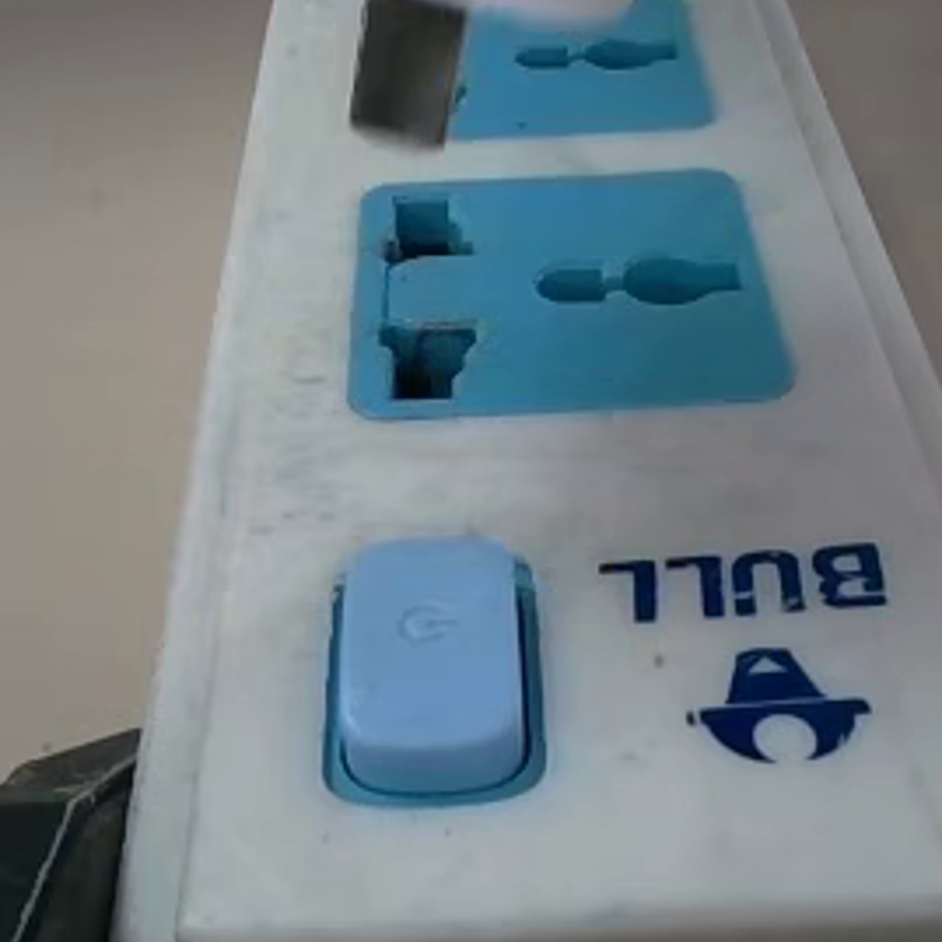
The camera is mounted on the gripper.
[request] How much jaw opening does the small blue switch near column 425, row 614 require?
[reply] 1.1 cm
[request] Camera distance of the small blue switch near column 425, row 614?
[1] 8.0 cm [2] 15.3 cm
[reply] 1
